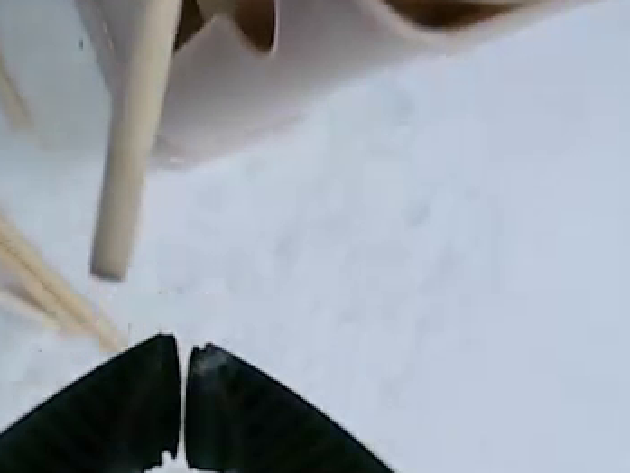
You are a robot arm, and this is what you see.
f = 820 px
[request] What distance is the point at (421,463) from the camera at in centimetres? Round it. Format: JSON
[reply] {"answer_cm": 32}
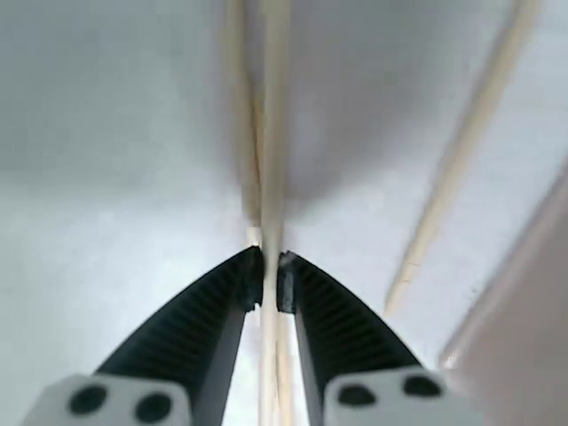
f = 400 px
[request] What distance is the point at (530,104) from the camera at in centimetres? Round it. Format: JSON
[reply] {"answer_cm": 13}
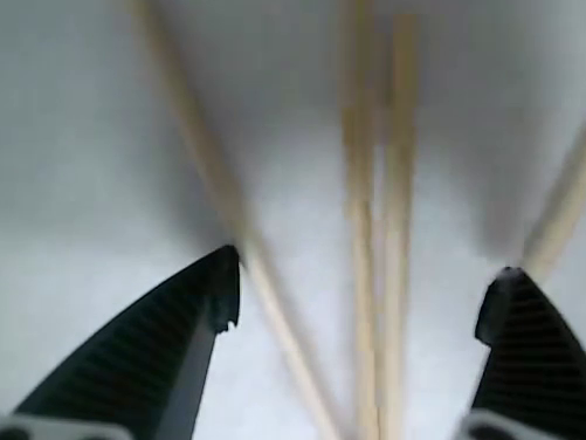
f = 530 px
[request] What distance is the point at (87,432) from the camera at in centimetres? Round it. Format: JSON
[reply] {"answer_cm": 8}
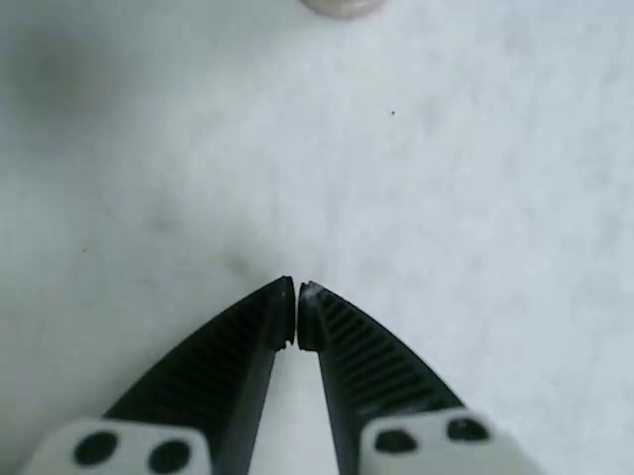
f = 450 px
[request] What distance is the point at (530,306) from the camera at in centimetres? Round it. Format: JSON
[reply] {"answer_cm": 15}
